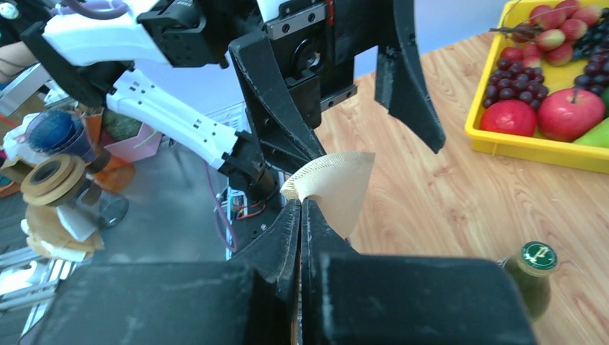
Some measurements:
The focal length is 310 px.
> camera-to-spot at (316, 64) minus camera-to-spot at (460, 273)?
~200 millimetres
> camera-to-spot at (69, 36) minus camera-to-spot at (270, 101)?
~174 millimetres
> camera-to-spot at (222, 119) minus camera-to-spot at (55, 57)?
~432 millimetres
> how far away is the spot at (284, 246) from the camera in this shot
~89 millimetres
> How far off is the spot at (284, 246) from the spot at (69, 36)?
~422 millimetres
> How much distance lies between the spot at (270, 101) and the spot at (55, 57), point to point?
~369 millimetres
